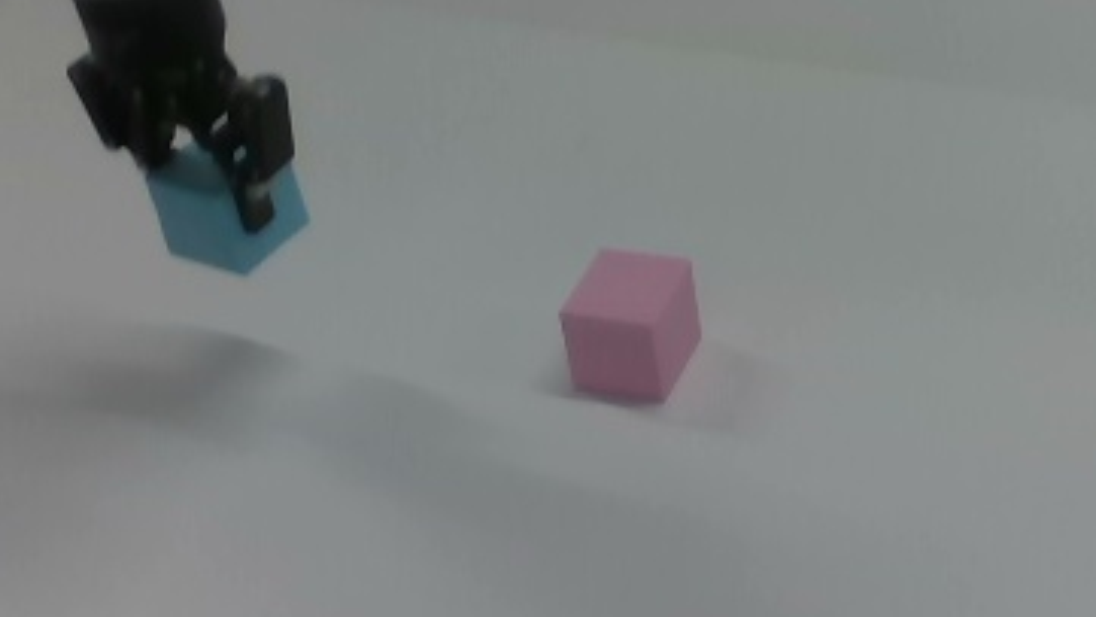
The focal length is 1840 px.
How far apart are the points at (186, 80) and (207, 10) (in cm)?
4.3
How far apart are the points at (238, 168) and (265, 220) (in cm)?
4.2
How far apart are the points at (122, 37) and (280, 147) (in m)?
0.112
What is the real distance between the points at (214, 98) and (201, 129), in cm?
2.2
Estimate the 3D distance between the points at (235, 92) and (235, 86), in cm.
0.3
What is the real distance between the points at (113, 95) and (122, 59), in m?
0.092
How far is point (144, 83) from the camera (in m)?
1.048
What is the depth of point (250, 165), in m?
1.046
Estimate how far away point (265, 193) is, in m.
1.077
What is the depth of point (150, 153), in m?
1.091
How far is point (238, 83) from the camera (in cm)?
102.9
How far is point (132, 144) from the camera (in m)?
1.089
